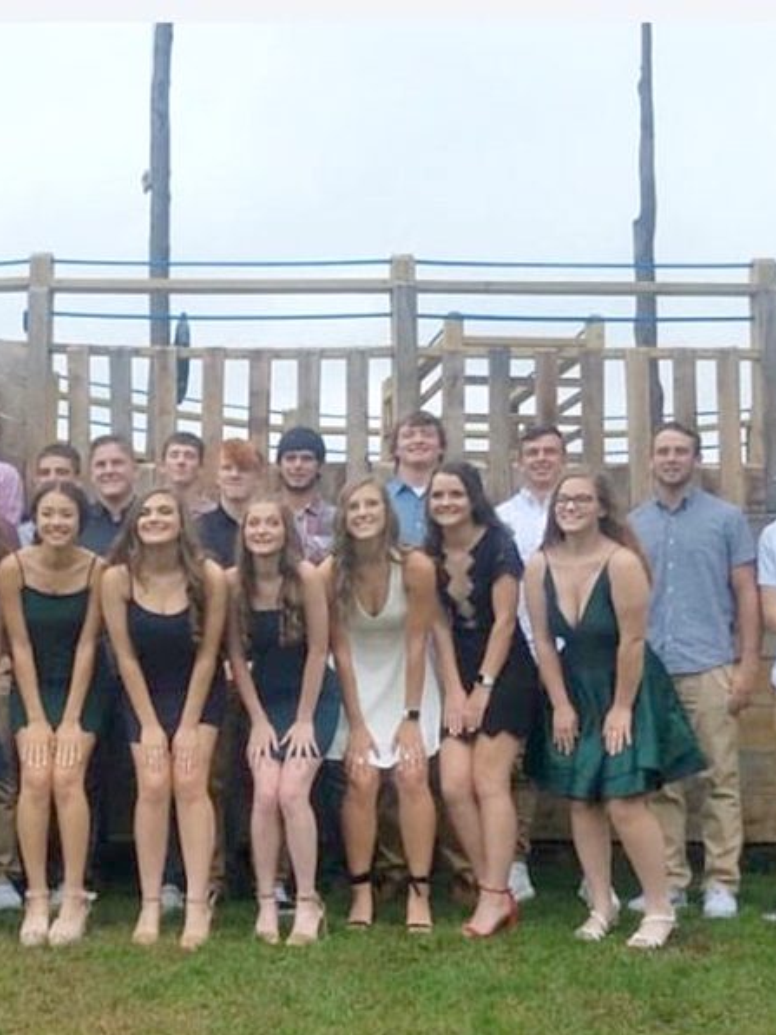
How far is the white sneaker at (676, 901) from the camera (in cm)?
584.0
